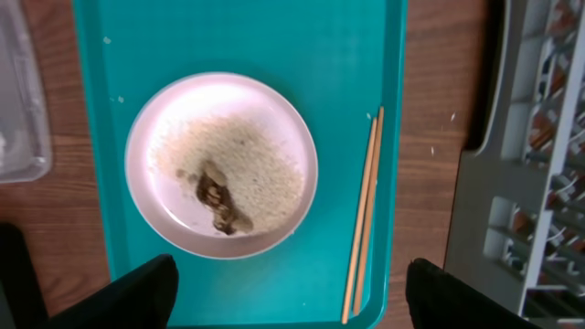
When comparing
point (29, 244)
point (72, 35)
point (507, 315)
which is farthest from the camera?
point (29, 244)

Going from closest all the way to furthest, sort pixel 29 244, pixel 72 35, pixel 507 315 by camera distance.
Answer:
1. pixel 507 315
2. pixel 72 35
3. pixel 29 244

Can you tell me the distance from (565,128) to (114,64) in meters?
0.384

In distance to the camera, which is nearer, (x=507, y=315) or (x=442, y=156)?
(x=507, y=315)

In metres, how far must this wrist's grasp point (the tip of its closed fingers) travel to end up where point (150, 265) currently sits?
0.041

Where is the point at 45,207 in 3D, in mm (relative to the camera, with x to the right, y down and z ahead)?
(-266, 46, 315)

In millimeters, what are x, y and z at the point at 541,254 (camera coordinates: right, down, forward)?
(198, 71, 234)

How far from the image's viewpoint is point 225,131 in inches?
11.54

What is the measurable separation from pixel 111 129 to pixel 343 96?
0.235 m

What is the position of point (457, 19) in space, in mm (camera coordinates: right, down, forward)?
(163, -145, 292)

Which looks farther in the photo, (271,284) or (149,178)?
(271,284)

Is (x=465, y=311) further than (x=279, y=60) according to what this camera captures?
No

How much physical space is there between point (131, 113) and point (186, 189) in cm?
9.3

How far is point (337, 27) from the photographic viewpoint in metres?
0.287

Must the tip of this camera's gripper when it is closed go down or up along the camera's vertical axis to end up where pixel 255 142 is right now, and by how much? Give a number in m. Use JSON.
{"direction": "up", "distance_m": 0.057}

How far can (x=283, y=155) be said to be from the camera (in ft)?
0.998

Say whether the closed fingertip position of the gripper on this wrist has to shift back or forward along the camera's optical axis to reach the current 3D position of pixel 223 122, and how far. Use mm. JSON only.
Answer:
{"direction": "forward", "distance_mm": 198}

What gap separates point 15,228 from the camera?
31.8 cm

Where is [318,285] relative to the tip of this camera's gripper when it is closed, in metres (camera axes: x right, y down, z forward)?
(0.030, 0.105, 0.246)

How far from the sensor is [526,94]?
0.806ft

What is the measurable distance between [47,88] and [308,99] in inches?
10.19

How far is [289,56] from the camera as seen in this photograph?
29.1 centimetres

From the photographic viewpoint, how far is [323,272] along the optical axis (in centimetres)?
33.9

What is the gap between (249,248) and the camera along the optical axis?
31.4 cm

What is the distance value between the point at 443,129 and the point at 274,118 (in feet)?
0.588

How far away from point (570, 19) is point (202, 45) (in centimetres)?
30.1

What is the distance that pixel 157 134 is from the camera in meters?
0.293
